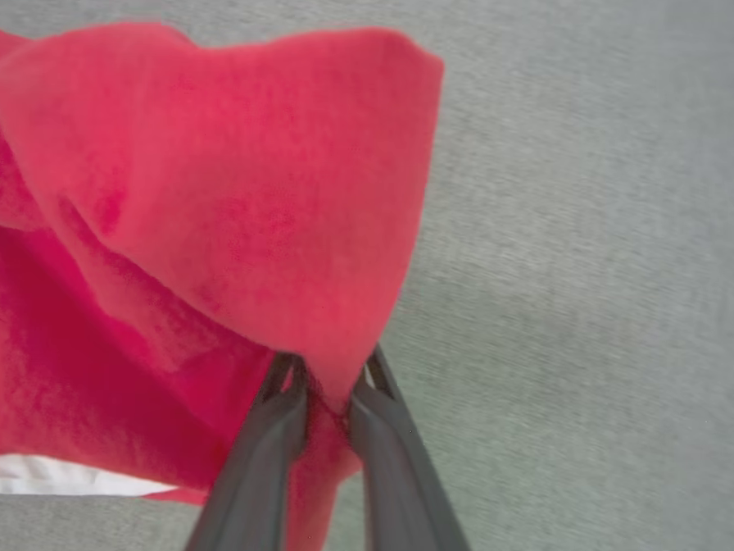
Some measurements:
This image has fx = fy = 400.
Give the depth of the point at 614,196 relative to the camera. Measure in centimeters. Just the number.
19.1
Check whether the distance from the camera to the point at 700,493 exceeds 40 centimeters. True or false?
false
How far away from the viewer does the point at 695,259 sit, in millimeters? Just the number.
193
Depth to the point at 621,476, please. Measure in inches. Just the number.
6.9
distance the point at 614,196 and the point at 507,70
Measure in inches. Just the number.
2.9
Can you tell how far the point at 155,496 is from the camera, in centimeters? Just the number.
14.3
